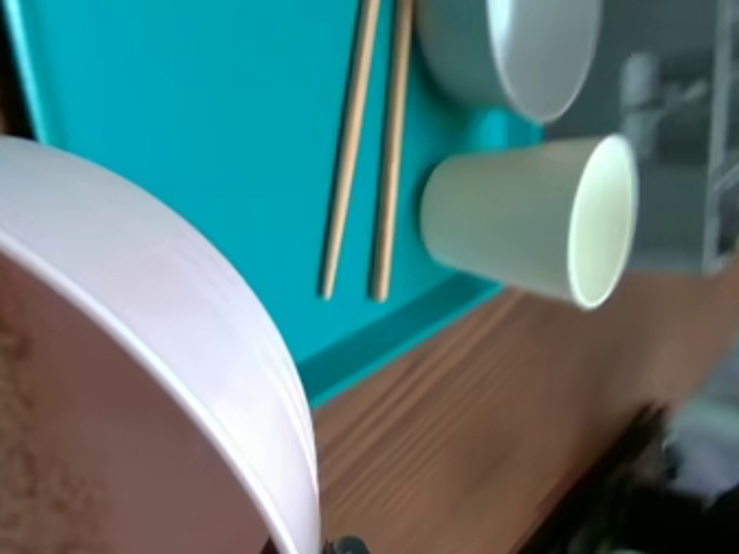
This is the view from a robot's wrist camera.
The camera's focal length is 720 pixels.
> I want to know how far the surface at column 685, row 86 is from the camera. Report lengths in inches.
Looks like 16.1 in.
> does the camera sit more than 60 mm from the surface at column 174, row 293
yes
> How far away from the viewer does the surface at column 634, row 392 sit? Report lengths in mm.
I'd estimate 677 mm.
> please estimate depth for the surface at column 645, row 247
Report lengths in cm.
Somewhere near 45.0 cm.
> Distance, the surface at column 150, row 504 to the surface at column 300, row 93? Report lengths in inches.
Close to 7.8 in.
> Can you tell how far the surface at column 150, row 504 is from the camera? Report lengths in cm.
12.8 cm from the camera.
